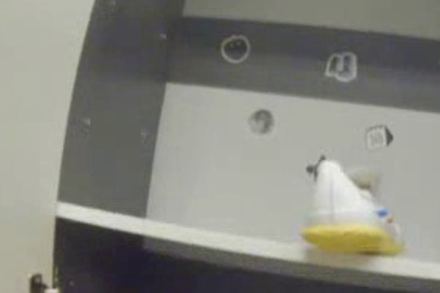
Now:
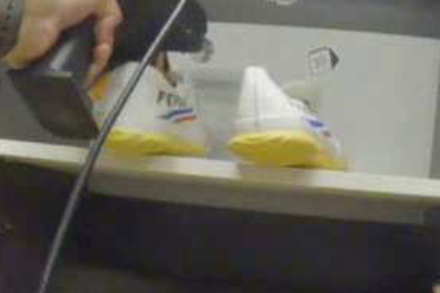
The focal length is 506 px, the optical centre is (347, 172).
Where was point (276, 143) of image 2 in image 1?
[348, 235]
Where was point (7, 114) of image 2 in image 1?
[78, 183]
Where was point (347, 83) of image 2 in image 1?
[402, 157]
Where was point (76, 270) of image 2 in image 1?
out of view
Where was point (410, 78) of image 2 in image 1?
out of view
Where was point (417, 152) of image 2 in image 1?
out of view
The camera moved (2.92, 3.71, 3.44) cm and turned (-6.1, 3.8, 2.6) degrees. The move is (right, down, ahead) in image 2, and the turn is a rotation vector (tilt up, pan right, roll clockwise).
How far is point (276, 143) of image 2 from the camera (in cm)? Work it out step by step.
Same point in image 1: (348, 235)
Lens distortion: too large to triangulate
Estimated depth ~ 39.0 cm
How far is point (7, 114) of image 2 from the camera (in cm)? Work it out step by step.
Same point in image 1: (78, 183)
Lens distortion: too large to triangulate
Estimated depth ~ 45.8 cm
